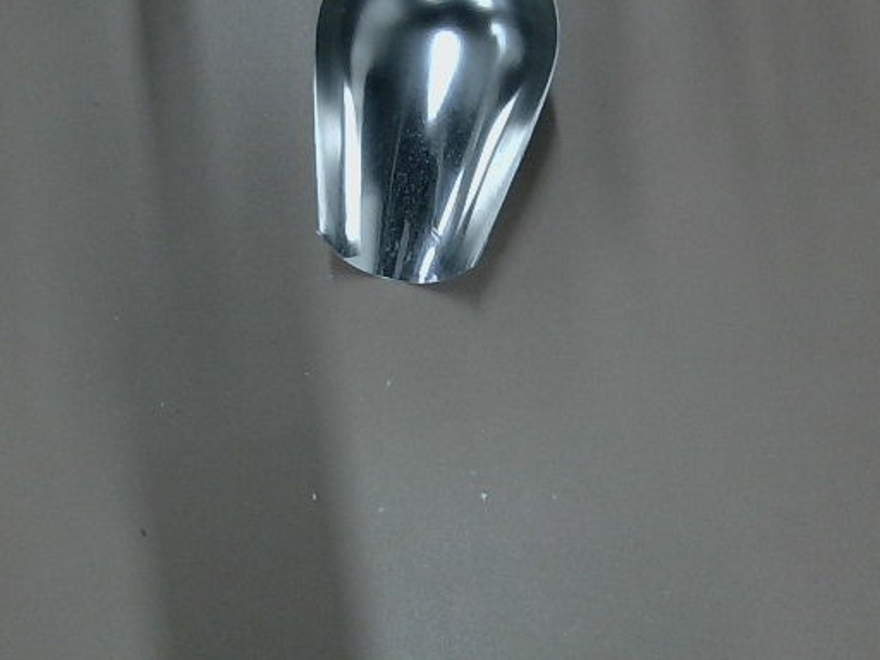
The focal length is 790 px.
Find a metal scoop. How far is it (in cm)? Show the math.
Position in the image: (439, 21)
Edge pixels: (315, 81), (549, 81)
Apparent size = 549 - 315 = 234 px
Physical size ≈ 9.5 cm
Depth = focal length × physical size / apparent size = 790 × 9.5 / 234 = 32.1 cm
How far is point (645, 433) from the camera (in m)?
0.35
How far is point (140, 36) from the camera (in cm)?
35.5
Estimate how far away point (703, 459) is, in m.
0.34
